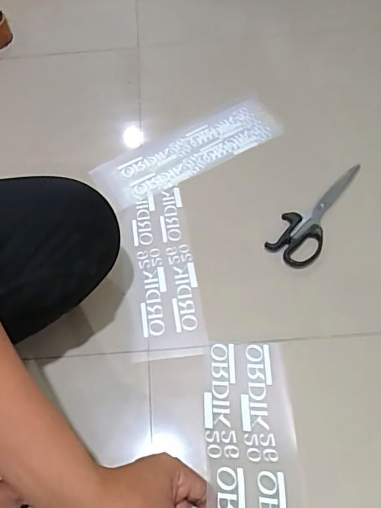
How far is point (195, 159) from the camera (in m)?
0.684
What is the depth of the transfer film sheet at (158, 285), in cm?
57.2
